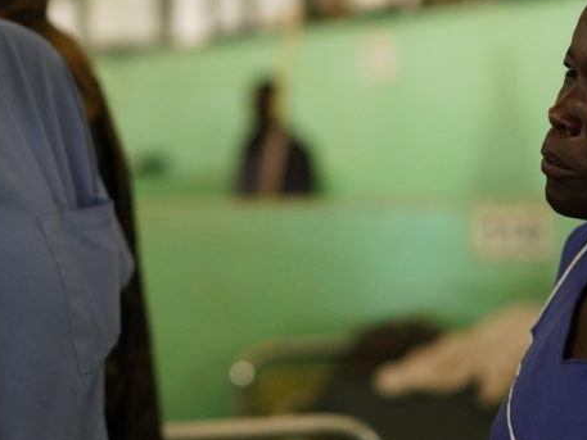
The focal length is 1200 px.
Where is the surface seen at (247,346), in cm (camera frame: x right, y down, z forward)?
(-18, 50, 477)

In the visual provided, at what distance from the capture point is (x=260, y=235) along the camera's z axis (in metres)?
4.80

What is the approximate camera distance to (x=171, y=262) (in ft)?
15.3

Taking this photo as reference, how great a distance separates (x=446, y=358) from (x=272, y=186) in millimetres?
1688

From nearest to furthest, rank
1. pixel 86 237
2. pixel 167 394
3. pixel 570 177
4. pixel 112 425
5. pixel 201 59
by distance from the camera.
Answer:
pixel 570 177, pixel 86 237, pixel 112 425, pixel 167 394, pixel 201 59

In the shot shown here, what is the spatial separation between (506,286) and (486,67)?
1.10m

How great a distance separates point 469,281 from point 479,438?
1088 millimetres

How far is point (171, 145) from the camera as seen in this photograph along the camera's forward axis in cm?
837

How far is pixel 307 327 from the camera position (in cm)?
489

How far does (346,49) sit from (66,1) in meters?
3.82

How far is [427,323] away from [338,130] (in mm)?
1910

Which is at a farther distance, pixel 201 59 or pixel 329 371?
pixel 201 59

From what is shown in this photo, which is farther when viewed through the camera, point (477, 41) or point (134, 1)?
point (134, 1)

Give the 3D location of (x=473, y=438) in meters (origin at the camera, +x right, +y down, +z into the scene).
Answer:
(0.58, 0.70, 3.96)

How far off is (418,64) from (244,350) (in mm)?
1859

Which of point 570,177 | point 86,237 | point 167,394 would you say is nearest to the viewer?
point 570,177

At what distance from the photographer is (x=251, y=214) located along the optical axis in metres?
4.79

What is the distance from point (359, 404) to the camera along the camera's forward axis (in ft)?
14.2

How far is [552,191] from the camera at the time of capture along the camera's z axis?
1081mm

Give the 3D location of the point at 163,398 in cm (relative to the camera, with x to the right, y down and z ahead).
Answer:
(-50, 69, 469)

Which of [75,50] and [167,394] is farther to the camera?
[167,394]

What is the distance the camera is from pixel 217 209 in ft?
15.6

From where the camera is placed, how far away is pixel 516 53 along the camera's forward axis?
17.1 ft
